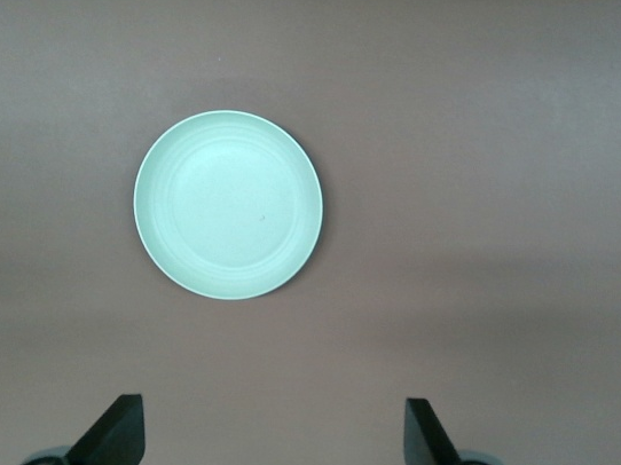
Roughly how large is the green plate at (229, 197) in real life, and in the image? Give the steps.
Physical size ≈ 22.6 cm
Edge pixels: (134, 205), (322, 205)
Size in pixels = 322 − 134 = 188 px
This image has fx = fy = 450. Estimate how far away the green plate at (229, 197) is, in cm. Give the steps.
Distance from the camera = focal length × physical size / size in pixels = 450 × 22.6 / 188 = 54.1 cm
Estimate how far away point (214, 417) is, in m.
0.600
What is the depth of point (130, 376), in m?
0.593
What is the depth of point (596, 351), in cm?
57.5
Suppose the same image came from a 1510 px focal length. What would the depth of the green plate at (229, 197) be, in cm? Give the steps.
Distance from the camera = focal length × physical size / size in pixels = 1510 × 22.6 / 188 = 181.5 cm
